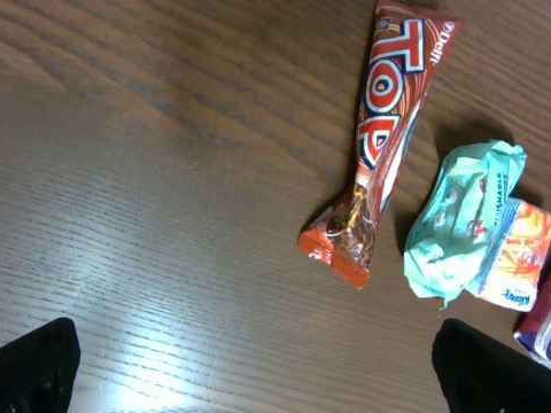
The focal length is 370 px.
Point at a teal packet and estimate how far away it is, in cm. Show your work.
Position in the image: (452, 233)
Edge pixels: (423, 297), (496, 141)
Size in the image = sqrt((496 - 423)^2 + (297 - 141)^2) = 172 px
True size ≈ 11.4 cm
Distance = focal length * true size / size in the image = 370 * 11.4 / 172 = 24.5 cm
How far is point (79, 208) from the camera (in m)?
0.229
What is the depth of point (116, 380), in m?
0.256
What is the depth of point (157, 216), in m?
0.239
